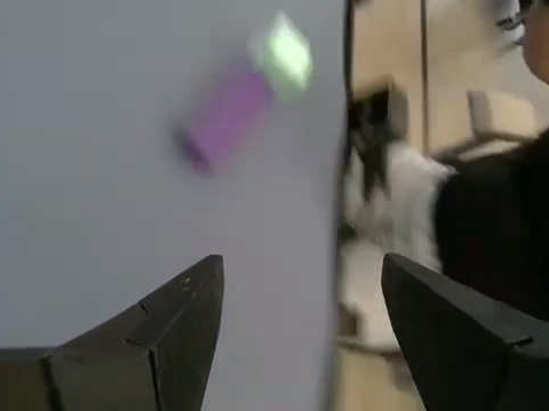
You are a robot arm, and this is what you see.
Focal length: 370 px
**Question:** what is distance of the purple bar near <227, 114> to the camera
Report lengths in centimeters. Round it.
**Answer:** Approximately 20 cm.

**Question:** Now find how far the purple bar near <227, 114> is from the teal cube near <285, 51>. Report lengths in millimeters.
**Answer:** Approximately 64 mm.

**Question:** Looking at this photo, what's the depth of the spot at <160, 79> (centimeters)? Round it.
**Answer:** Approximately 19 cm.

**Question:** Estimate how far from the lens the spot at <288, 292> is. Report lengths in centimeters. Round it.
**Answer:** Approximately 23 cm.

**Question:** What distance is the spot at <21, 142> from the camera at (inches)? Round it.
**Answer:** Approximately 6 in.

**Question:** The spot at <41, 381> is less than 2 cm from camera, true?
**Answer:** No.

